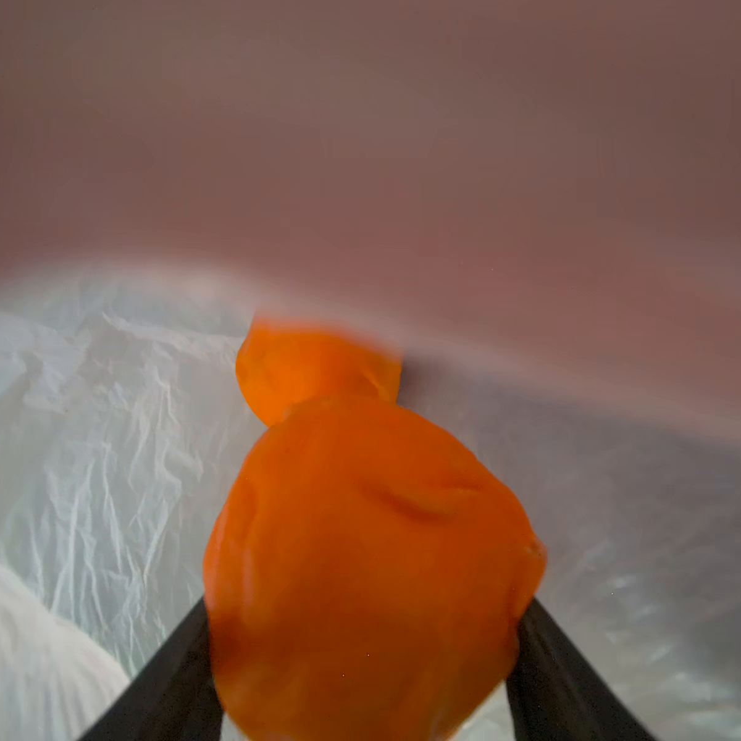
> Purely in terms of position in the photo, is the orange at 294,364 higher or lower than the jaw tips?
higher
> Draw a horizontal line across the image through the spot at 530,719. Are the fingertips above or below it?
above
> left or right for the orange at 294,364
left
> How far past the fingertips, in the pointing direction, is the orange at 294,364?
0.081 m
